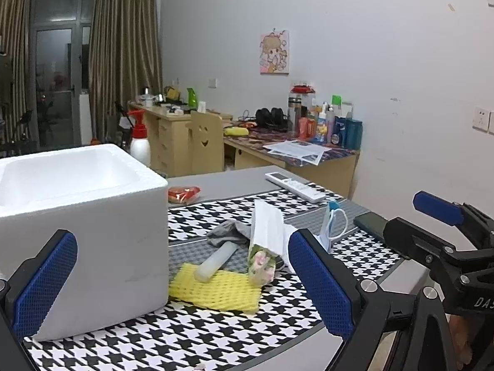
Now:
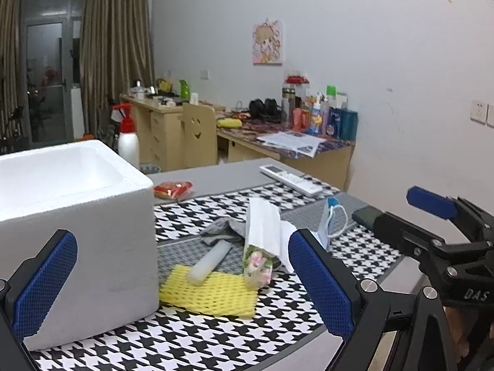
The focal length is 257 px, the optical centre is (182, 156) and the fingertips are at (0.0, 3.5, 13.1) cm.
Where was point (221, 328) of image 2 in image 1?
[226, 322]
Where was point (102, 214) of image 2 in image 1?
[120, 210]
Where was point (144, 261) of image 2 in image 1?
[157, 256]
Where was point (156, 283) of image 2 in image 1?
[166, 278]
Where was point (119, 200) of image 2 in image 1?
[138, 196]
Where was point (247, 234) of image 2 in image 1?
[252, 235]
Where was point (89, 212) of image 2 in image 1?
[110, 206]
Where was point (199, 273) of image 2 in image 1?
[206, 271]
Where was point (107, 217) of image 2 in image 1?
[124, 212]
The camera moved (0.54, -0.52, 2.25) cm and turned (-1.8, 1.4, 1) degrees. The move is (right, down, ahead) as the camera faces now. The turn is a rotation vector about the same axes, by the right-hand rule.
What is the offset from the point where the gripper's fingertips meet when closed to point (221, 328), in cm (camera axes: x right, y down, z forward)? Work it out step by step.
In image 1: (226, 322)
Lens distortion: too large to triangulate
Estimated depth: about 22.9 cm
Right of the camera: about 4.2 cm
Down from the camera: about 18.5 cm
From the fingertips = (right, down, depth) - fingertips = (4.2, 18.5, 22.9) - (0.0, 3.5, 13.1) = (4.2, 15.0, 9.8) cm
If I closed now, would that point be between the fingertips? no
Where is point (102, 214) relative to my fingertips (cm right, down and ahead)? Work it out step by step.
In image 1: (120, 210)
Lens distortion: too large to triangulate
Estimated depth: about 18.1 cm
Right of the camera: about -5.9 cm
Down from the camera: about 4.3 cm
From the fingertips = (right, down, depth) - fingertips = (-5.9, 4.3, 18.1) - (0.0, 3.5, 13.1) = (-5.9, 0.8, 5.0) cm
If I closed now, would that point be between the fingertips? no
